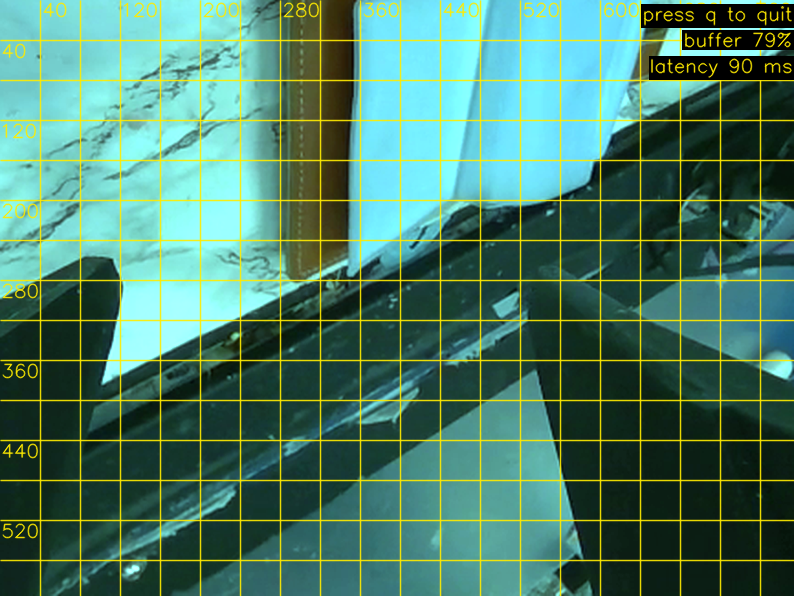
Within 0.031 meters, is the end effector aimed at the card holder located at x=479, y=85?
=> Nope
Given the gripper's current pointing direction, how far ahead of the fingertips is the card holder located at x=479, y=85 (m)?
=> Around 0.104 meters forward.
